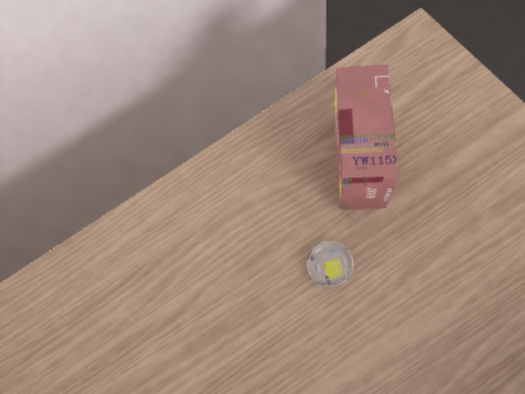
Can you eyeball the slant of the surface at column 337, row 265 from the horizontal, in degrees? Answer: 0
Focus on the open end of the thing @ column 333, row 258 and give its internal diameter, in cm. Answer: 7
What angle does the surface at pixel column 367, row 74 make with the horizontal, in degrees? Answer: 0
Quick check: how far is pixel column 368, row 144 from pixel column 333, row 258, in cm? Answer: 20
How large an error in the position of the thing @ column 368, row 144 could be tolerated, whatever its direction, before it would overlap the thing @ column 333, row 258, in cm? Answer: 6
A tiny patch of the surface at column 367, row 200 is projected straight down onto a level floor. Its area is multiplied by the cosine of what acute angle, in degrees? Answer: 90
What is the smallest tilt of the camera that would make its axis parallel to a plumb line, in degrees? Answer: 21
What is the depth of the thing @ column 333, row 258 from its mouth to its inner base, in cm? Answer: 1
